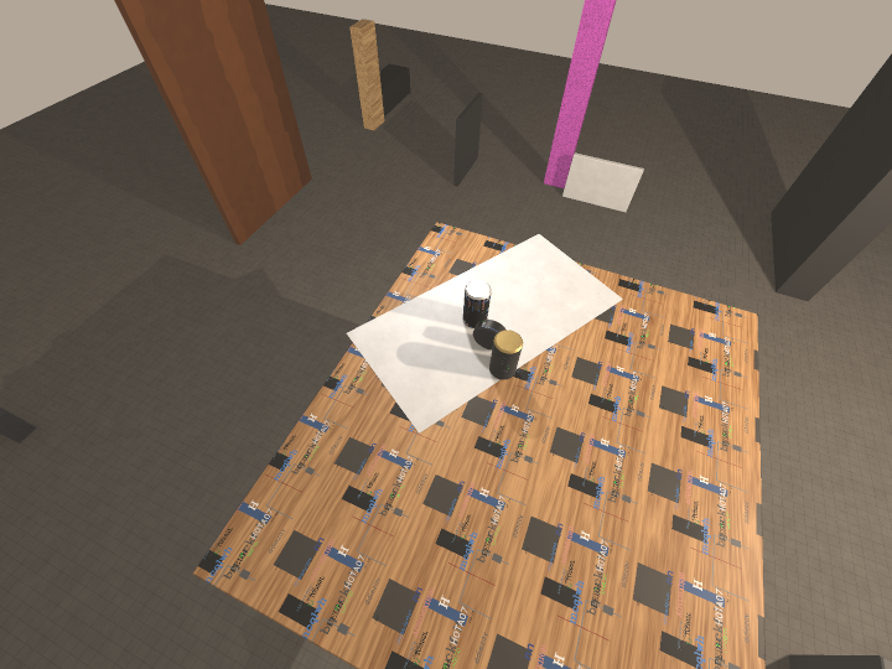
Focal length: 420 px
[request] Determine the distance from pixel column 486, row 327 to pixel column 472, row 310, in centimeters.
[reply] 6.8 cm
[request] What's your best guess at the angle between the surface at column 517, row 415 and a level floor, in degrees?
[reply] 0 degrees
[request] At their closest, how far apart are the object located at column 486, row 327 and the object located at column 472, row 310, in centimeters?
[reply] 1.9 cm
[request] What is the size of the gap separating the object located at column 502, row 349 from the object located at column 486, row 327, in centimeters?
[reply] 1.0 cm
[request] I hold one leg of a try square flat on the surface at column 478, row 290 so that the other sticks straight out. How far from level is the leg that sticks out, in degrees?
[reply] 89 degrees
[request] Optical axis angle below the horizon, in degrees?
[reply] 53 degrees
